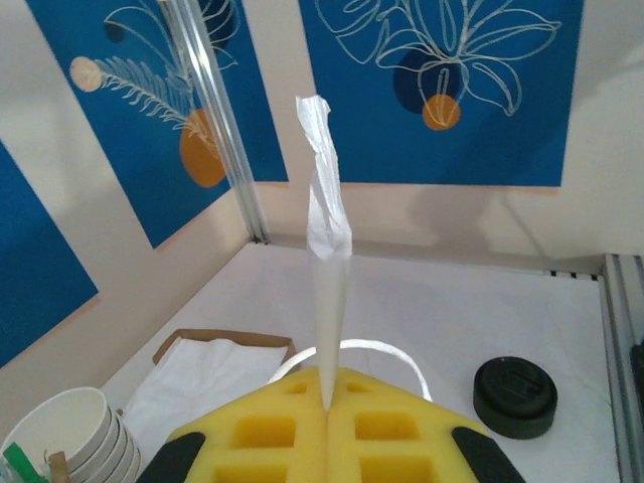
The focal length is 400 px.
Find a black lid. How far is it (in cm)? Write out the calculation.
Position in the image: (515, 392)
Endpoints: (474, 398), (556, 398)
Apparent size = 556 - 474 = 82 px
Actual size ≈ 8.8 cm
Distance = focal length × actual size / apparent size = 400 × 8.8 / 82 = 42.9 cm
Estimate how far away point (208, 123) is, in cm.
84.7
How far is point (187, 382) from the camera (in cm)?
56.3
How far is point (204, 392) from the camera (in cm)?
53.9
